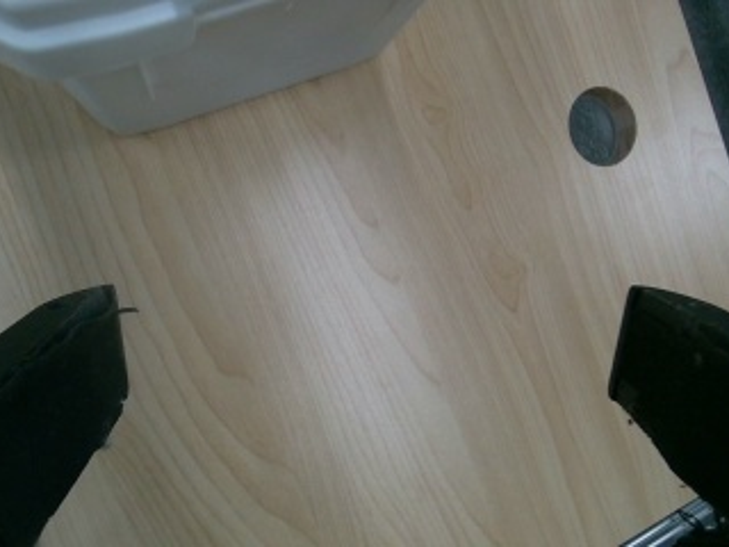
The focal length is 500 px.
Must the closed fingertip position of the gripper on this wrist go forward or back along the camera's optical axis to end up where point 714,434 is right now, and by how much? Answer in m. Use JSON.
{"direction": "back", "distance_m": 0.039}

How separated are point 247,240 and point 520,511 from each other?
0.23 meters

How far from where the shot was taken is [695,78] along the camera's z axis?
0.34 metres

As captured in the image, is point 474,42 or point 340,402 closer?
point 340,402

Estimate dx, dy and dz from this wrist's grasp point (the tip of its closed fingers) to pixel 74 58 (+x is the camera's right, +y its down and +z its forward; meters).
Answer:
(-0.077, -0.066, 0.013)

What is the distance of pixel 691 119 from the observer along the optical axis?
339mm

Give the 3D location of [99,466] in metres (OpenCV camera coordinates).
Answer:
(-0.133, 0.096, 0.236)

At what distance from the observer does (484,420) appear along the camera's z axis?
0.30m

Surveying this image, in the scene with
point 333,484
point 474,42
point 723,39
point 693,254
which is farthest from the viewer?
point 723,39

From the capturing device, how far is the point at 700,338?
0.07m

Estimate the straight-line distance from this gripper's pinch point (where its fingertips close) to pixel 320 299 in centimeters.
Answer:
15.8

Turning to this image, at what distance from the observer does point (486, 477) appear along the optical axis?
0.30 meters

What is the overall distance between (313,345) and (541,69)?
0.21 m

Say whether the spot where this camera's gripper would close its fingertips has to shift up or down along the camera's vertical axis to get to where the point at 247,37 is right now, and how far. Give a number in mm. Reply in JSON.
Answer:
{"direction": "up", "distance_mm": 94}

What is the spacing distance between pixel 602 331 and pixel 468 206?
119 millimetres

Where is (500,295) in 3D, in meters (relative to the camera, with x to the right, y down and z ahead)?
(0.079, 0.013, 0.300)

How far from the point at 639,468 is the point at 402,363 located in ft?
0.58

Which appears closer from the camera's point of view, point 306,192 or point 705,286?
point 306,192

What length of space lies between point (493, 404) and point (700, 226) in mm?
186

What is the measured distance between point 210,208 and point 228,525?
167 millimetres

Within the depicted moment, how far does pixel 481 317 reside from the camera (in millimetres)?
296

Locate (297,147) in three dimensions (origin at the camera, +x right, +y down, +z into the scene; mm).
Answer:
(-37, -68, 264)

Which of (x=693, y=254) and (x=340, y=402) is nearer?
(x=340, y=402)

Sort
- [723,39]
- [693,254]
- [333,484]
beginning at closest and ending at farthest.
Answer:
1. [333,484]
2. [693,254]
3. [723,39]

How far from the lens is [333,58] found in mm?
242

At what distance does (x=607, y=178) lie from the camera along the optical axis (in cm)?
32.1

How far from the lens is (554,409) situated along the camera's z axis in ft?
1.02
